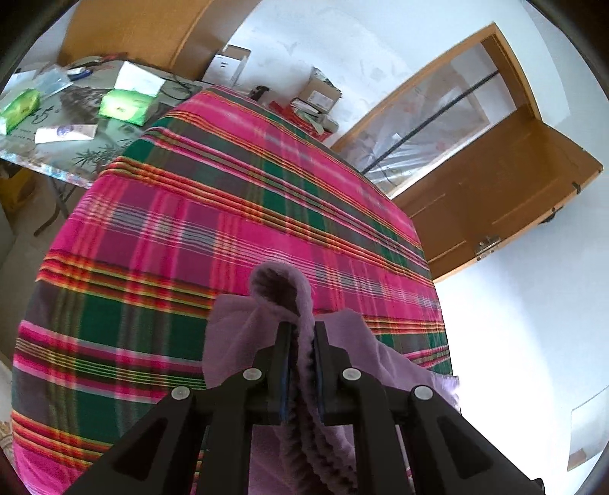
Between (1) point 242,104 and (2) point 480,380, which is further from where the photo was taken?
(2) point 480,380

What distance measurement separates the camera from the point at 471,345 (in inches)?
44.59

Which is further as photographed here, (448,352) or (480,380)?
(480,380)

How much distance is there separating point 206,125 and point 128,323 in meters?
0.306

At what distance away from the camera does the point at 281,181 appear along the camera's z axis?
0.352 meters

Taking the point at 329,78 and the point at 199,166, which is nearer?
the point at 199,166

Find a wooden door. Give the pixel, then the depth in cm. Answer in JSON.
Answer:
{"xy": [495, 190], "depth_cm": 102.6}

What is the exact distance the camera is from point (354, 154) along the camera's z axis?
5.543 ft

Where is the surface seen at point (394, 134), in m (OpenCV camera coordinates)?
(0.718, -1.018, 1.502)

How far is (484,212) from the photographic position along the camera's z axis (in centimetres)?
105.6

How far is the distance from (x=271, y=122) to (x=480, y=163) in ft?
5.288

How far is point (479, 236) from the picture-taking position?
1035 mm

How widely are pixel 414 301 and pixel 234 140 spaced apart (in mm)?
474

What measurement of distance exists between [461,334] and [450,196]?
94.8 cm

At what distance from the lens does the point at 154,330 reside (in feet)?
0.513

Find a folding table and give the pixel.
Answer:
[76, 152]

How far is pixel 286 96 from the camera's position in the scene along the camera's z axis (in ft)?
3.597

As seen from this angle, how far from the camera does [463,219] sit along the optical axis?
1191 millimetres

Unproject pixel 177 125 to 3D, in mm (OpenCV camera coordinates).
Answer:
(-177, -202, 257)
